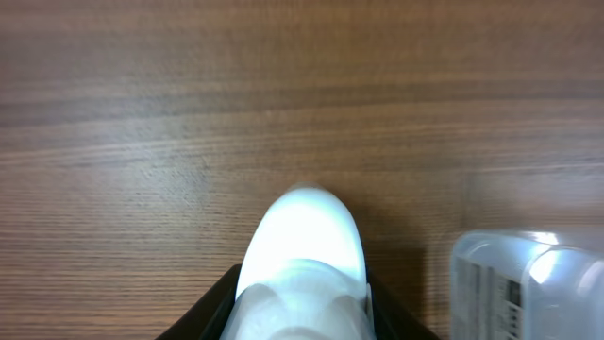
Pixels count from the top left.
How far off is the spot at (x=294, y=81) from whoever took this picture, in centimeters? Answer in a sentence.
The distance from the camera to the spot at (x=294, y=81) is 19.5 centimeters.

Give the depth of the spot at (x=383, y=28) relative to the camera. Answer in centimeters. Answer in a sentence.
From the lens, the spot at (x=383, y=28) is about 19.9 centimeters away.

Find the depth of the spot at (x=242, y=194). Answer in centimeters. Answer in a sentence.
From where the picture was taken, the spot at (x=242, y=194) is about 19.0 centimeters away.

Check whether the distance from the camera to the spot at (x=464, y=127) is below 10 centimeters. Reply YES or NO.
NO

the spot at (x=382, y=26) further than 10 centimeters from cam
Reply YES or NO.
YES

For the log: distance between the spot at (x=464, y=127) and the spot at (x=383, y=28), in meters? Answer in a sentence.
The straight-line distance between the spot at (x=464, y=127) and the spot at (x=383, y=28) is 0.083 meters.

